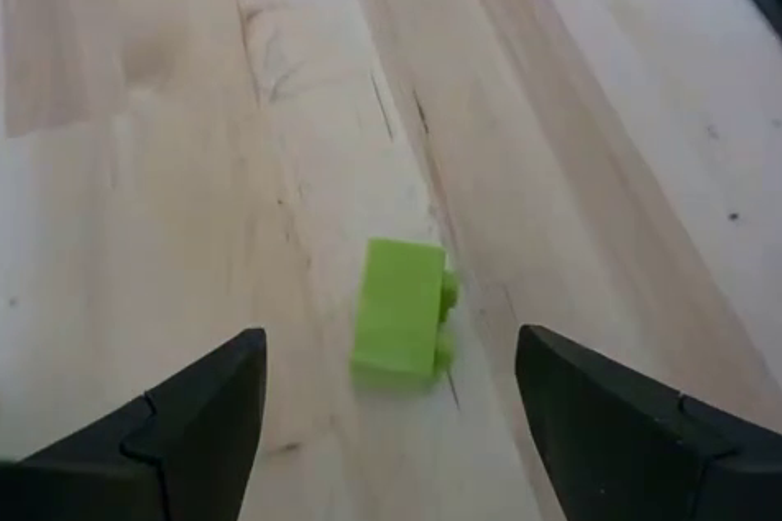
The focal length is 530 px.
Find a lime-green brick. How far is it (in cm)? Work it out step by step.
Position in the image: (409, 290)
Opposite edges: (358, 308), (445, 319)
Size in the image = √((445 − 358)² + (319 − 308)²) = 88 px
Real size ≈ 2.1 cm
Distance from the camera = focal length × real size ÷ size in the image = 530 × 2.1 ÷ 88 = 12.6 cm
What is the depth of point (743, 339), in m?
0.151
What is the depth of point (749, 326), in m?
0.152
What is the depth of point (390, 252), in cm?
13.1
